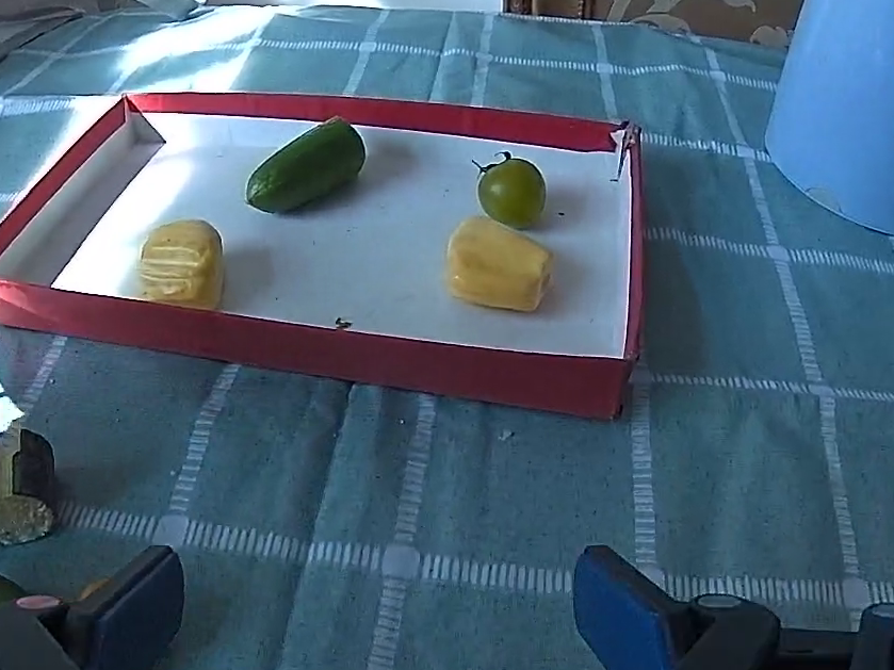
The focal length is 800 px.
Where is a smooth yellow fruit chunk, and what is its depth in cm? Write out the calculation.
Position in the image: (496, 267)
Endpoints: (447, 247), (545, 289)
Size in pixels = √((545 − 447)² + (289 − 247)²) = 107 px
True size ≈ 4.8 cm
Distance = focal length × true size ÷ size in pixels = 800 × 4.8 ÷ 107 = 35.9 cm
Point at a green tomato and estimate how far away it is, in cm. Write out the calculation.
Position in the image: (514, 190)
Endpoints: (477, 190), (545, 190)
Size in pixels = 545 − 477 = 68 px
True size ≈ 3.4 cm
Distance = focal length × true size ÷ size in pixels = 800 × 3.4 ÷ 68 = 40.0 cm
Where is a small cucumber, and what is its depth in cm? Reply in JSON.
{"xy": [324, 157], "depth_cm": 41.2}
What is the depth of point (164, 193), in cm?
44.1
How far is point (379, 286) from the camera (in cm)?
37.9
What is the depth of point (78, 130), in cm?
50.3
